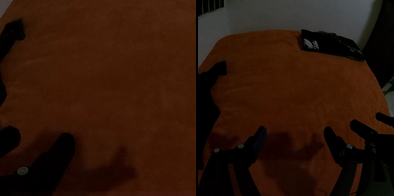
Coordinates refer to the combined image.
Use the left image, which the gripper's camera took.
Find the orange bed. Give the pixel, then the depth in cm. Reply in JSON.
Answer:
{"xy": [159, 65], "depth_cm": 29.9}

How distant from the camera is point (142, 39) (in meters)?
0.342

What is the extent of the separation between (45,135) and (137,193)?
0.658 feet

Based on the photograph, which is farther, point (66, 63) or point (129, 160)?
point (66, 63)

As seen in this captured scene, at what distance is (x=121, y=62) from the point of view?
13.02 inches

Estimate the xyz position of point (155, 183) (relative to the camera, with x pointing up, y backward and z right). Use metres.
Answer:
(-0.128, -0.214, 0.077)

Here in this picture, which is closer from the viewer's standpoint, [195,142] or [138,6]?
[195,142]

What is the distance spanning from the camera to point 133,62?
321 mm

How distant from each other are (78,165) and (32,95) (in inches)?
7.99

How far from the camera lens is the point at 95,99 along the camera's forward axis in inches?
12.39

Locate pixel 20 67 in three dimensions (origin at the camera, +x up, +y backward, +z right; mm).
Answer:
(83, -454, -235)

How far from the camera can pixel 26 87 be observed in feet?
1.327

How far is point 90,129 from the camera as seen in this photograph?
11.51 inches

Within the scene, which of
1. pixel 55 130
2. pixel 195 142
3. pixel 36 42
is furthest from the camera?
pixel 36 42

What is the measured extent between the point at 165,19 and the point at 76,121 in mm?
308

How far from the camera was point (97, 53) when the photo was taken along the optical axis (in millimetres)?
365

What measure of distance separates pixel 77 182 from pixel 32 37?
0.451 m

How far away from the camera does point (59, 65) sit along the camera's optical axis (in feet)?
1.291
